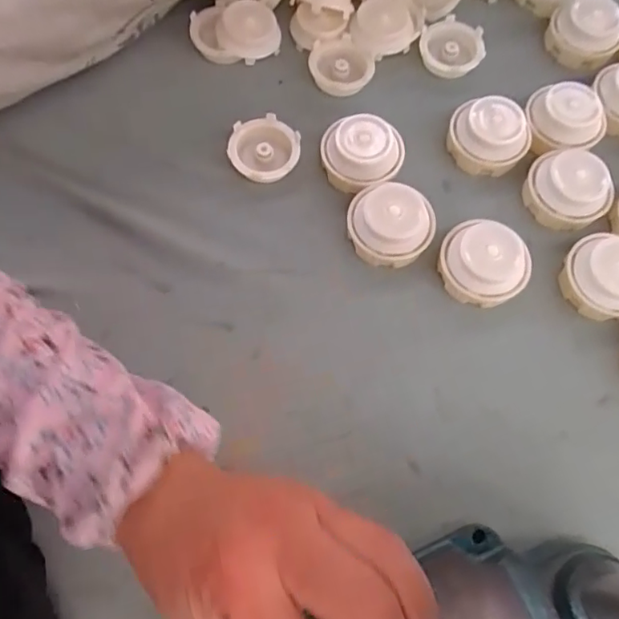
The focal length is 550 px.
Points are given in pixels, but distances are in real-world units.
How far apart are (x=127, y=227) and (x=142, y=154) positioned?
6.3 centimetres

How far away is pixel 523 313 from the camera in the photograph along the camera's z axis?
404mm

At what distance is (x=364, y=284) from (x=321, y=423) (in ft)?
0.363

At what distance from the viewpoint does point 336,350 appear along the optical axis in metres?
0.387

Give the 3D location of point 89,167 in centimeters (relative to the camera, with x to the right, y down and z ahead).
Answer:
(-17.0, -10.9, 42.4)

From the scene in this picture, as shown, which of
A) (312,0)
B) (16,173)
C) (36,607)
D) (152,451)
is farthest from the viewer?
(312,0)

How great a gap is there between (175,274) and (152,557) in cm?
20.9

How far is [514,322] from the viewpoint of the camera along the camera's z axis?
0.402m

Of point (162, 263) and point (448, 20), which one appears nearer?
point (162, 263)

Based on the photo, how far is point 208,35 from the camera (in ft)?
1.535

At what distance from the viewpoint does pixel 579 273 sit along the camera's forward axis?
0.393 metres

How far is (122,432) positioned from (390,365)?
0.188 metres

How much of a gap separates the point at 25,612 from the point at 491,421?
0.303 m

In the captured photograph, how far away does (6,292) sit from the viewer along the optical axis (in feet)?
0.997

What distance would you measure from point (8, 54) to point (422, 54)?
32.2cm

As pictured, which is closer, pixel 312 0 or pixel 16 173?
pixel 16 173

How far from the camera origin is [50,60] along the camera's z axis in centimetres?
40.3

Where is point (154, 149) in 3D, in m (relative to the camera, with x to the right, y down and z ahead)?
(-0.122, -0.126, 0.433)

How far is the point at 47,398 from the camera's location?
267mm

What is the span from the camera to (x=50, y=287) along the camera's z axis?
39.4cm

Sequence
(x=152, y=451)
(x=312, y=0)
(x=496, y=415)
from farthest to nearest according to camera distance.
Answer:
1. (x=312, y=0)
2. (x=496, y=415)
3. (x=152, y=451)

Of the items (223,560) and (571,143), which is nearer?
(223,560)

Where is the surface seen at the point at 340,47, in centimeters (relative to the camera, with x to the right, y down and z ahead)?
(2.7, -22.6, 47.4)
